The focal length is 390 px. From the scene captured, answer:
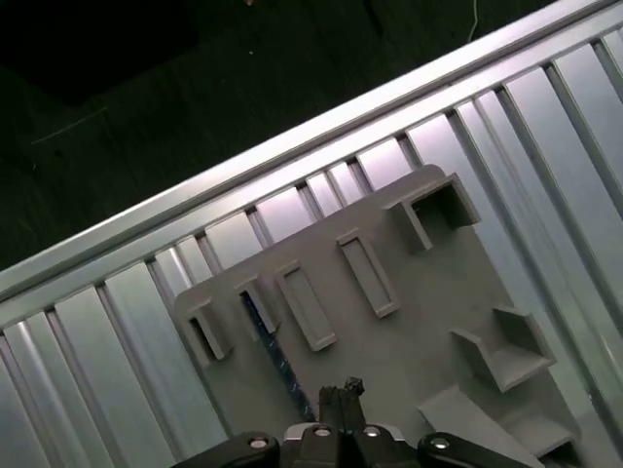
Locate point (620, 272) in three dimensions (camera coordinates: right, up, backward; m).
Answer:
(0.220, -0.023, -0.270)

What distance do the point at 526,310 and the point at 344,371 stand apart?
5.30 inches

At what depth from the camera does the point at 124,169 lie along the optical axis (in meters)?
1.072

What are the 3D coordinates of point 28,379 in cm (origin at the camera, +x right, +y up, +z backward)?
(-19.6, -9.8, -26.6)

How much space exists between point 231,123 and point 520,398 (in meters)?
0.990

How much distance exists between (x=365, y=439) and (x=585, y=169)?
261 mm

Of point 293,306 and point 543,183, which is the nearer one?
point 293,306

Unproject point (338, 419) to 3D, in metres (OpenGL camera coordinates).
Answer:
(0.010, -0.065, -0.138)

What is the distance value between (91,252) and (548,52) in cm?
35.6

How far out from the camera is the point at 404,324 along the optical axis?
10.26 inches

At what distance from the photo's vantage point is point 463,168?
0.272 metres

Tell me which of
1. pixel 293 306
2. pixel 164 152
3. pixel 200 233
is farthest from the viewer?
pixel 164 152

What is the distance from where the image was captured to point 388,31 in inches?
43.05

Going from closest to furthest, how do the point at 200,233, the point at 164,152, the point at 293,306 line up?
the point at 293,306 < the point at 200,233 < the point at 164,152

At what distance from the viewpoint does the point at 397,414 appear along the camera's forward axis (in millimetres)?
260

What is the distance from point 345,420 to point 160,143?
42.57 inches

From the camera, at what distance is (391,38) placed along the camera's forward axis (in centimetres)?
109.3

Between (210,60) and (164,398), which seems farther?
(210,60)

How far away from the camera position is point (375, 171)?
0.271m

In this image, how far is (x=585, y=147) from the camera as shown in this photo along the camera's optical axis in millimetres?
274

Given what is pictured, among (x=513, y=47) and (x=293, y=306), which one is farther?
(x=513, y=47)

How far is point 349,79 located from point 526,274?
94.5 centimetres

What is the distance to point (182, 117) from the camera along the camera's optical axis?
42.26 inches
